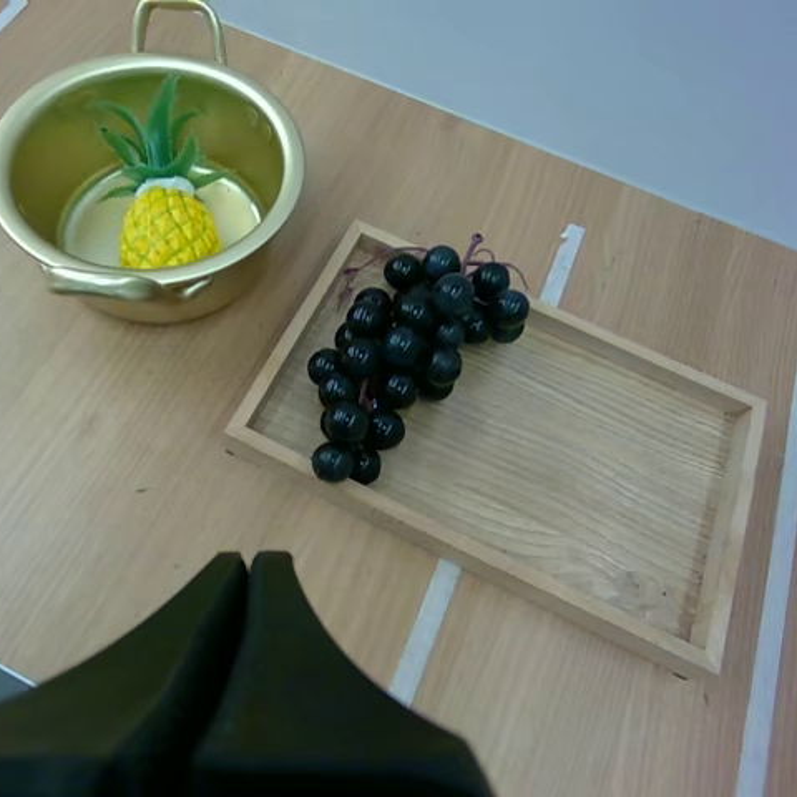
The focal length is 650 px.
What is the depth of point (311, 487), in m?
0.337
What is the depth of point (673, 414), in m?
0.370
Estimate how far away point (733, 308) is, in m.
0.417
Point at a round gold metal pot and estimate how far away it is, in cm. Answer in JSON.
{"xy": [271, 143], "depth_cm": 37.2}
